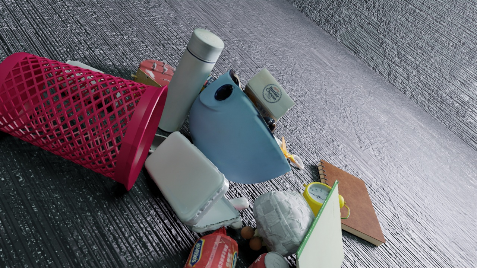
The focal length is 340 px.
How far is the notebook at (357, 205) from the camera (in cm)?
89.5
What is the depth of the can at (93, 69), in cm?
69.3
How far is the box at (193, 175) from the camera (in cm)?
59.2
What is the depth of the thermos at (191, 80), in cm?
71.4
